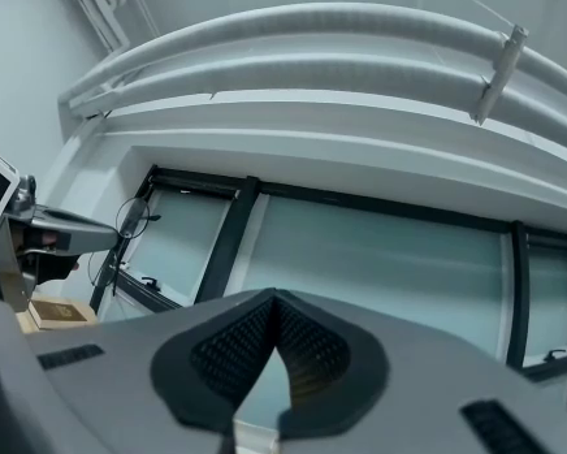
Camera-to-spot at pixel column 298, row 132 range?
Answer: 87.5cm.
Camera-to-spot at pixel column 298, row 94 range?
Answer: 77.4cm.
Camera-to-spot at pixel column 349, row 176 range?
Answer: 85.0cm.
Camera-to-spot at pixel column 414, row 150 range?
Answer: 73.0cm.
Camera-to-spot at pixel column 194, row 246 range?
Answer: 113.8cm.
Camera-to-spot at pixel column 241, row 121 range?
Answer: 94.1cm.
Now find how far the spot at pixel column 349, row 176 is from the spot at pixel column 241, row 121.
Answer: 63.4cm.
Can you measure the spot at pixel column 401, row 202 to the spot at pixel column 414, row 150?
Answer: 29.2cm.
